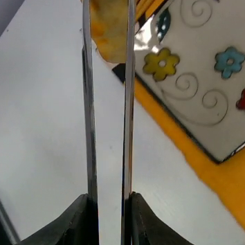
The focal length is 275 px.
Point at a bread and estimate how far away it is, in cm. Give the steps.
Location: (107, 23)
Opposite edges: (91, 29), (126, 29)
Span in the image = 126 - 91 = 35 px
Actual span: about 2.3 cm
Depth = focal length * actual span / span in the image = 275 * 2.3 / 35 = 18.1 cm
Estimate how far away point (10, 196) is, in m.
0.500
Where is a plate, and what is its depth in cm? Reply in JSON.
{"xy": [237, 64], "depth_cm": 31.7}
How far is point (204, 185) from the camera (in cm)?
33.9
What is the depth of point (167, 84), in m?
0.353
